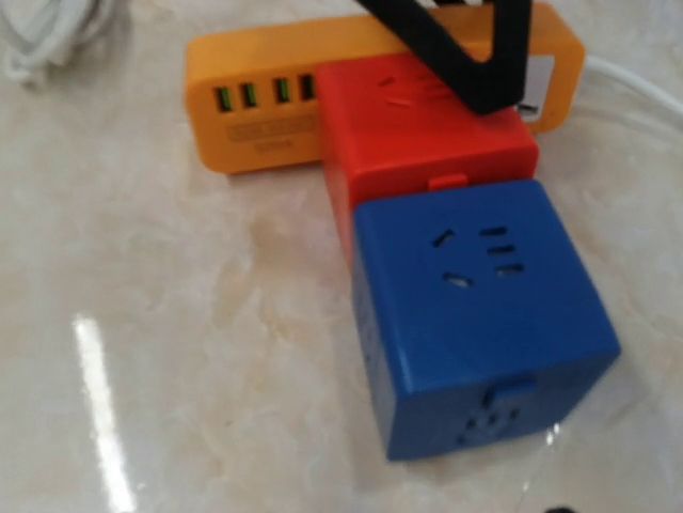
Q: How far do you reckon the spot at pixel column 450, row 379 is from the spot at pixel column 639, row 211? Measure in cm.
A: Best guess: 15.4 centimeters.
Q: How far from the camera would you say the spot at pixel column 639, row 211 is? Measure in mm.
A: It's about 219 millimeters away.
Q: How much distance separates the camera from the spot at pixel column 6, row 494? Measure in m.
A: Its depth is about 0.167 meters.
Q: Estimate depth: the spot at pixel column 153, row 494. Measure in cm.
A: Estimated at 16.8 centimeters.
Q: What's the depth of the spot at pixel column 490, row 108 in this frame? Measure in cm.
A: The depth is 14.8 centimeters.
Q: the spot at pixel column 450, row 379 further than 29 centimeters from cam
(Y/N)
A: N
